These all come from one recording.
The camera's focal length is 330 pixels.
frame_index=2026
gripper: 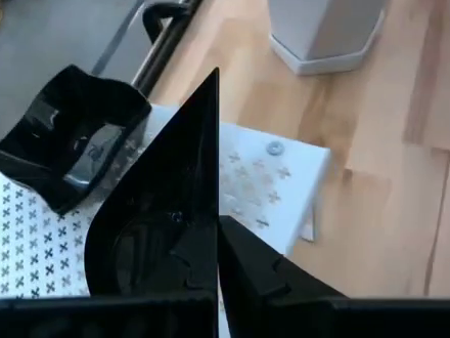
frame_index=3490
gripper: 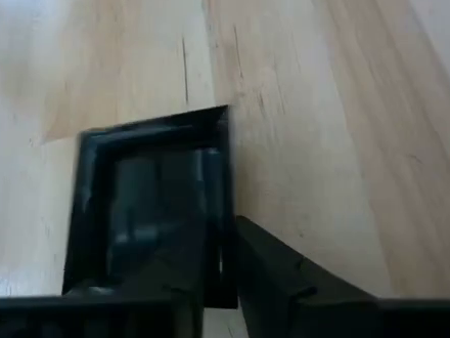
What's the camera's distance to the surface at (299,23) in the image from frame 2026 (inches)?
14.8in

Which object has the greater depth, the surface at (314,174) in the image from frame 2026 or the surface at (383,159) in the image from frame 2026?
the surface at (383,159) in the image from frame 2026

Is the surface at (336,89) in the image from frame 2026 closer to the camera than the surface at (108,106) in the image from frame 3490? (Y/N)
N

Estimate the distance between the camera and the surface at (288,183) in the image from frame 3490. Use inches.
4.4in

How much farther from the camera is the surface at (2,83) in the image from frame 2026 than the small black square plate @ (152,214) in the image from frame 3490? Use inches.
68.9in

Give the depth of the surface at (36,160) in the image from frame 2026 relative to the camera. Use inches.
8.7in

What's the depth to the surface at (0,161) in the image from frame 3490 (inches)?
6.2in

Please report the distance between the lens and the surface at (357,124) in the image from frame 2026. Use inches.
15.1in

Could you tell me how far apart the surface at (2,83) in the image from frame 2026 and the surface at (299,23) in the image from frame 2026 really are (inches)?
82.2in

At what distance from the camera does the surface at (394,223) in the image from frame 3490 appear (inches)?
4.0in

